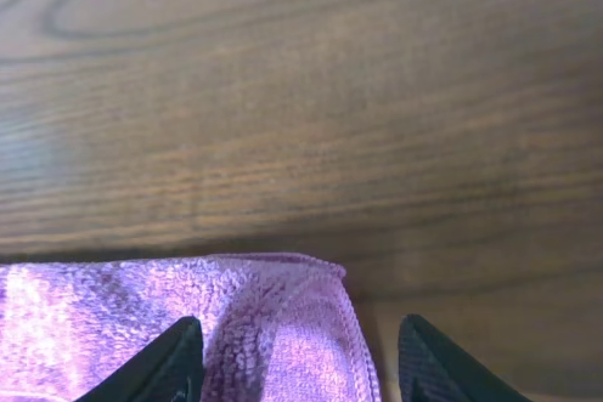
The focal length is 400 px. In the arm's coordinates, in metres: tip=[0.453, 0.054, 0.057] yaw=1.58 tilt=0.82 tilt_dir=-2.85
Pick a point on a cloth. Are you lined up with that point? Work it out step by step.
Cloth: pixel (27, 329)
Spot straight below the gripper: (332, 346)
Error right in the picture ~ -0.139 m
Error up in the picture ~ 0.006 m
Picture right, in the arm's axes = (cos(yaw), sin(yaw)) = (cos(1.58), sin(1.58)) = (-0.009, 1.000)
Picture up, in the arm's axes = (-sin(yaw), cos(yaw)) = (-1.000, -0.009)
Move = error right * picture right + error up * picture up = -0.139 * (-0.009, 1.000) + 0.006 * (-1.000, -0.009) = (-0.005, -0.139) m
Target = tip + move = (0.453, 0.054) + (-0.005, -0.139) = (0.448, -0.085) m
Distance to move = sqrt((-0.005)**2 + (-0.139)**2) = 0.139 m
Lined up (within 0.02 m)? 0.139 >= 0.02, so no
